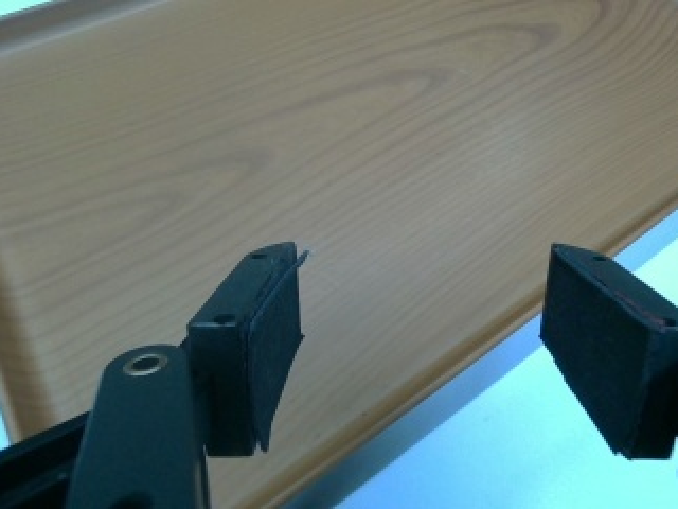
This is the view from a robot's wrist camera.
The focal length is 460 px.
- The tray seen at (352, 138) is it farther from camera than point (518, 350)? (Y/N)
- Y.
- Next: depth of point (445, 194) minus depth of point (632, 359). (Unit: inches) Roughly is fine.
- Estimated 5 in.
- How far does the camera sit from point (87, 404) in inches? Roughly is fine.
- Close to 6 in.
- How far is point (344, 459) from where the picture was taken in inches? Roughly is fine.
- It's about 5 in away.
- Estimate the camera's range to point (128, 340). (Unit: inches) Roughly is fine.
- About 6 in from the camera.
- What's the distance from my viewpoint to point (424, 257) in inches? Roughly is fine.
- Point (424, 257) sits about 7 in away.
